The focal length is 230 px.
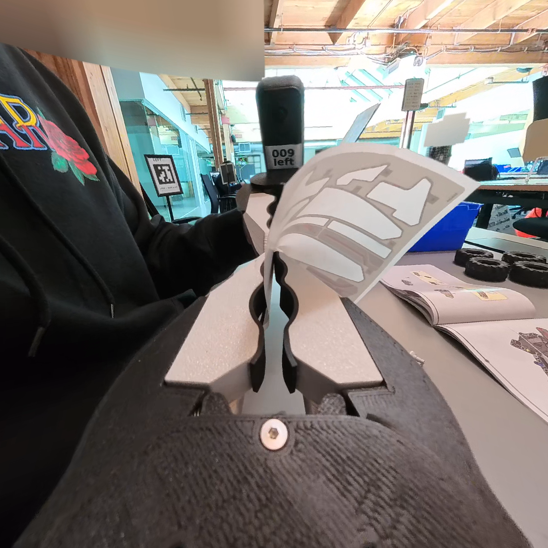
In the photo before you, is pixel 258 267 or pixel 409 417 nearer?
pixel 409 417

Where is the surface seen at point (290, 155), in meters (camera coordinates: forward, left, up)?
(0.251, -0.019, 0.129)

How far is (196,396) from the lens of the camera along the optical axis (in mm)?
60

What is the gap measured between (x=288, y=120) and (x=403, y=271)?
0.339 metres

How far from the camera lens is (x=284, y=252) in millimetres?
134

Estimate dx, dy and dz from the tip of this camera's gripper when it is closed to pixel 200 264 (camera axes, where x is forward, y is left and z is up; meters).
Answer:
(0.185, 0.108, 0.000)

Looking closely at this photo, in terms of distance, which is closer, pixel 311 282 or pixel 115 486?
pixel 115 486

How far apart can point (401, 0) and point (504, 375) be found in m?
5.910

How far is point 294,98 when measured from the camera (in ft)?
0.668

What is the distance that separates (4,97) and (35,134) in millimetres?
25

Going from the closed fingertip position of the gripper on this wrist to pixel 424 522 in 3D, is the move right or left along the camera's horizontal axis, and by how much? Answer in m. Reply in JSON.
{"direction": "right", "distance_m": 0.025}

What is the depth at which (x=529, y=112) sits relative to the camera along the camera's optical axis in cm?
454.9

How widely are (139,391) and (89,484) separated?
19mm

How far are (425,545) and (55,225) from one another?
247mm

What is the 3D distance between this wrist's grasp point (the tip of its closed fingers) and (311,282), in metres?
0.055

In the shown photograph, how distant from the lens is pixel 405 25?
413.6cm

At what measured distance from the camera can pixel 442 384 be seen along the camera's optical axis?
20.1cm

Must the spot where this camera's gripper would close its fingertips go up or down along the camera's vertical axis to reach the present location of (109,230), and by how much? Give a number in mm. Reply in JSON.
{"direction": "up", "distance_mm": 30}

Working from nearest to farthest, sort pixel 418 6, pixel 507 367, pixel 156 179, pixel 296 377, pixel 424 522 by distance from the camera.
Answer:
pixel 424 522 → pixel 296 377 → pixel 507 367 → pixel 156 179 → pixel 418 6

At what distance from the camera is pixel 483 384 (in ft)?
0.653

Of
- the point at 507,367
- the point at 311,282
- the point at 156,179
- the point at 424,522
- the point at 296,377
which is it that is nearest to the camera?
the point at 424,522

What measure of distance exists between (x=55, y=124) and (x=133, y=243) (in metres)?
0.121

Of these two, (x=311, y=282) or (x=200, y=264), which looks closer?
(x=311, y=282)

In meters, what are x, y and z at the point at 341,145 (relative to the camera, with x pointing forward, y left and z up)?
(0.096, -0.028, 0.053)

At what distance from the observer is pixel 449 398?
18.9cm

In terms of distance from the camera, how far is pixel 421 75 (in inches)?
166.26

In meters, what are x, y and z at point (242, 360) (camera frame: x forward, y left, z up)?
(0.070, 0.010, -0.026)
